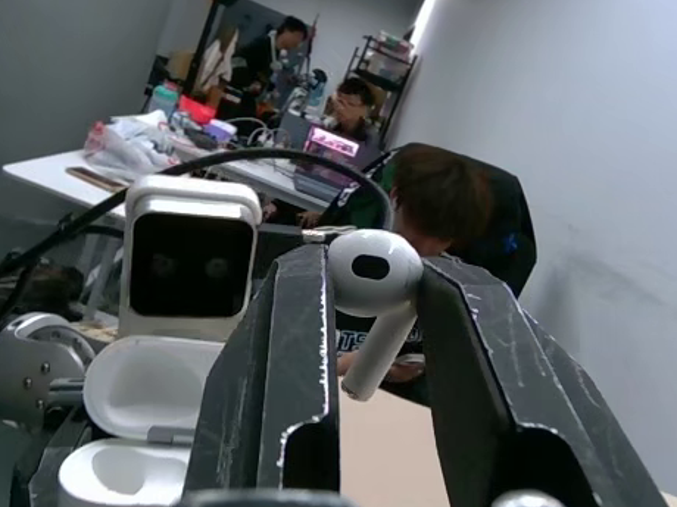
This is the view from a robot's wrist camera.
In this picture, how far from the camera is the spot at pixel (621, 434)? Tell me briefly.

The depth of the spot at pixel (621, 434) is 6.1 cm.

I want to know how far the spot at pixel (436, 368) is from the camera. Use a full sentence.

From the viewpoint of this photo, the spot at pixel (436, 368) is 8.5 cm away.

Range to the spot at pixel (174, 205)? Use a full sentence.

From the viewpoint of this photo, the spot at pixel (174, 205) is 18.8 cm away.

What's the camera depth reading for the spot at pixel (195, 325)? Use a full sentence.

The distance between the lens and the spot at pixel (195, 325) is 19.9 cm.

Give an estimate of the distance between the spot at pixel (436, 368) and the spot at pixel (311, 313). Use a full sentence.

As the crow flies, the spot at pixel (436, 368) to the spot at pixel (311, 313) is 2.4 cm.

The spot at pixel (27, 259) or the spot at pixel (321, 387), farther from camera? Use a full sentence.

Of the spot at pixel (27, 259) and the spot at pixel (321, 387), the more distant from the viewpoint is the spot at pixel (27, 259).

